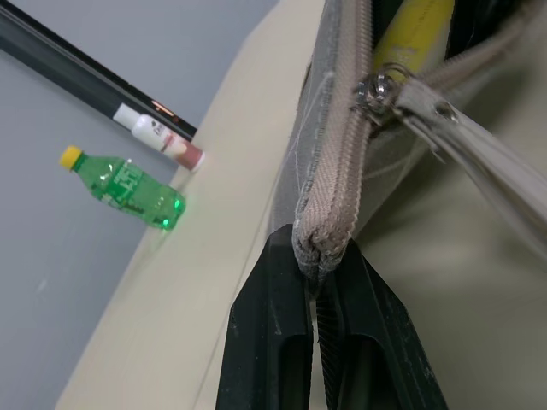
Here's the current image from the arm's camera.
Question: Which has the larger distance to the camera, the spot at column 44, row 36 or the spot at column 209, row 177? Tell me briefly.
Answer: Looks like the spot at column 44, row 36.

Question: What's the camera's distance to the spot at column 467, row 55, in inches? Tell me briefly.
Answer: Its depth is about 3.5 inches.

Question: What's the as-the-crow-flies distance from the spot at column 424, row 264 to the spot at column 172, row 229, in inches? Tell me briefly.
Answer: Approximately 16.0 inches.

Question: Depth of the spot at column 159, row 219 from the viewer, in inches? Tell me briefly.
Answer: 18.6 inches from the camera.

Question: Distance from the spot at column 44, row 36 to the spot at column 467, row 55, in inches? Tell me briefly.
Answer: I'd say 38.2 inches.

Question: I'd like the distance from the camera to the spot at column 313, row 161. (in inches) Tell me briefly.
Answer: About 2.8 inches from the camera.

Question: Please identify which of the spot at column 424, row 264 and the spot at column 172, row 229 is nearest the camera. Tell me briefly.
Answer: It's the spot at column 424, row 264.

